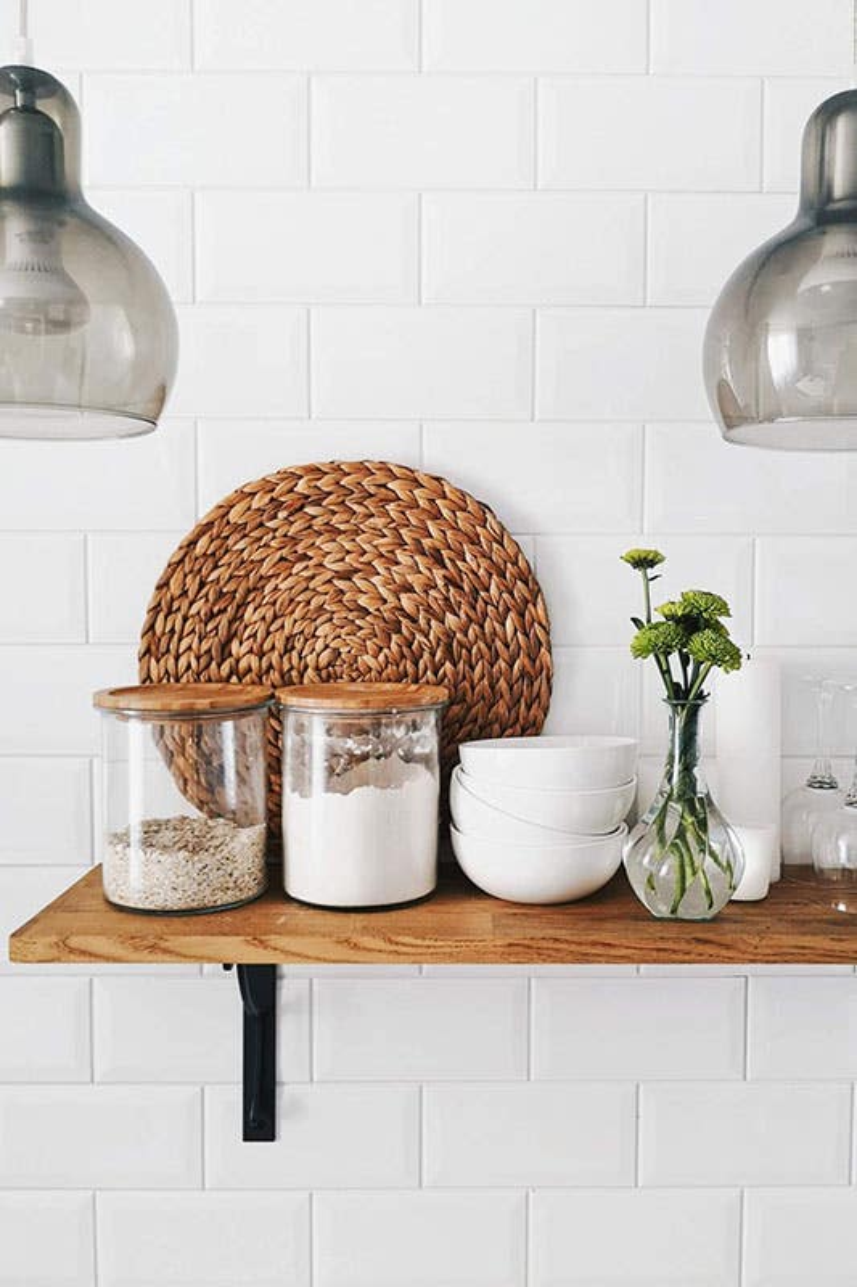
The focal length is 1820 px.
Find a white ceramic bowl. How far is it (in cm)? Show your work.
Position in the image: (537, 808)
Edges: (451, 803), (627, 811)
Size in the image = sqrt((627 - 451)^2 + (811 - 803)^2) = 176 px
Actual size: about 13.7 cm
Distance = focal length * actual size / size in the image = 1820 * 13.7 / 176 = 141.7 cm
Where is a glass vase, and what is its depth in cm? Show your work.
Position in the image: (684, 834)
Edges: (684, 702), (684, 919)
Size in the image = 919 - 702 = 217 px
Actual size: about 16.6 cm
Distance = focal length * actual size / size in the image = 1820 * 16.6 / 217 = 139.2 cm
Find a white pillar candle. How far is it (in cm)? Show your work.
Position in the image: (750, 748)
Edges: (748, 658), (772, 879)
Size in the image = sqrt((772 - 748)^2 + (879 - 658)^2) = 222 px
Actual size: about 18.3 cm
Distance = focal length * actual size / size in the image = 1820 * 18.3 / 222 = 150.0 cm
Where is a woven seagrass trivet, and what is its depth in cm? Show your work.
Position in the image: (356, 599)
Edges: (163, 573), (545, 621)
Size in the image = sqrt((545 - 163)^2 + (621 - 573)^2) = 385 px
Actual size: about 32.9 cm
Distance = focal length * actual size / size in the image = 1820 * 32.9 / 385 = 155.5 cm
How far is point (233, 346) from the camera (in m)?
1.566
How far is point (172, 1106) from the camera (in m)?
1.607
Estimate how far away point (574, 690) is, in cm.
158.3
